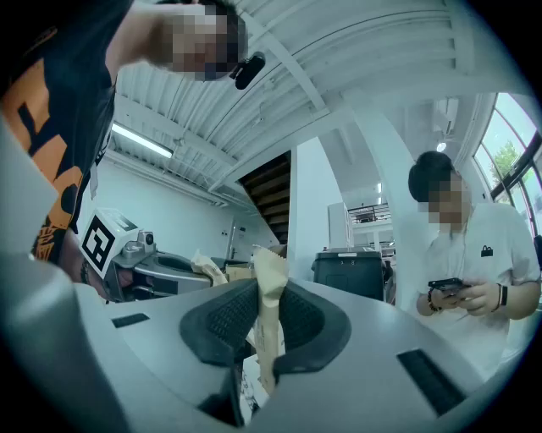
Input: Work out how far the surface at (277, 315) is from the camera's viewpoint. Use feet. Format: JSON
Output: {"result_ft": 0.3}
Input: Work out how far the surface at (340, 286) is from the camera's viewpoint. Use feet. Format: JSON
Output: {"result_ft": 2.6}
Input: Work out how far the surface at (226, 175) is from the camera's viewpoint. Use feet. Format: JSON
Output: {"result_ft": 8.0}
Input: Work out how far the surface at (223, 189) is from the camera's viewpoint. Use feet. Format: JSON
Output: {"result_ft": 10.4}
